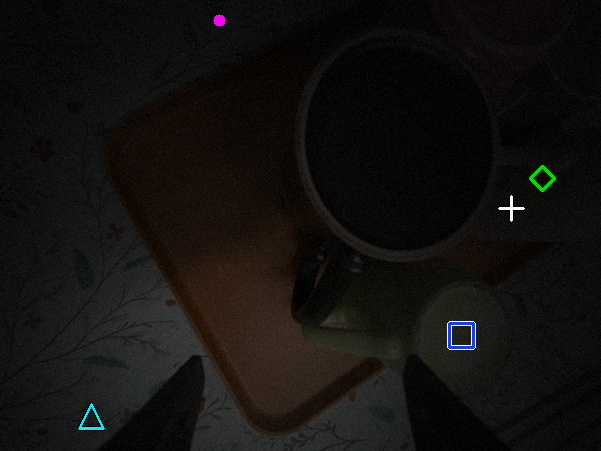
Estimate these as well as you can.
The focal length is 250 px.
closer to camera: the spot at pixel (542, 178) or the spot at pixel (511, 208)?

spot at pixel (542, 178)

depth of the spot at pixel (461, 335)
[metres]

0.129

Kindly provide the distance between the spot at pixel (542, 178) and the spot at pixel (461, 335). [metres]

0.120

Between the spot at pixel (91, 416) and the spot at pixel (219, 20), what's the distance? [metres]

0.321

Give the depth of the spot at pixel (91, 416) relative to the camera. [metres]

0.202

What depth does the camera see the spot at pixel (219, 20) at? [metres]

0.217

